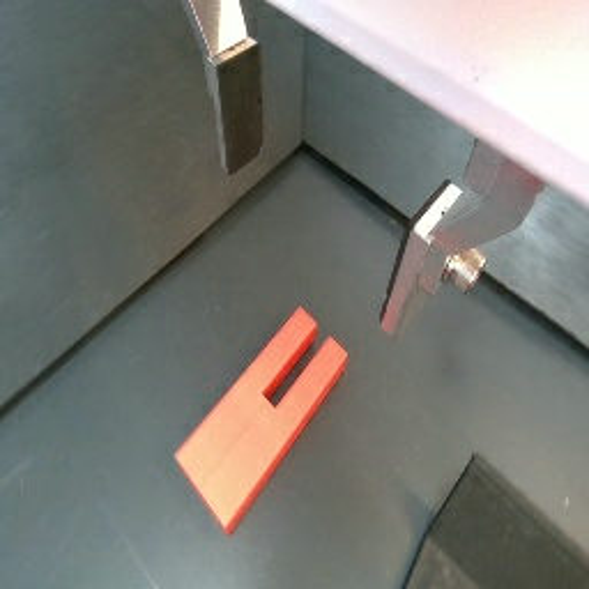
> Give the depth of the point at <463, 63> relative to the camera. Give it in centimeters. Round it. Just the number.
7
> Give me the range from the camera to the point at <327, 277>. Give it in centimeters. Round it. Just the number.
27
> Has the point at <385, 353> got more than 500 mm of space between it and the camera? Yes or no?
no
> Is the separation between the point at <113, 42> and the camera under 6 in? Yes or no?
no
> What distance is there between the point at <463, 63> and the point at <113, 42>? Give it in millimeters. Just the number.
236
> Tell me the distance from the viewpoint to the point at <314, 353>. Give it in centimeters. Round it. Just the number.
24
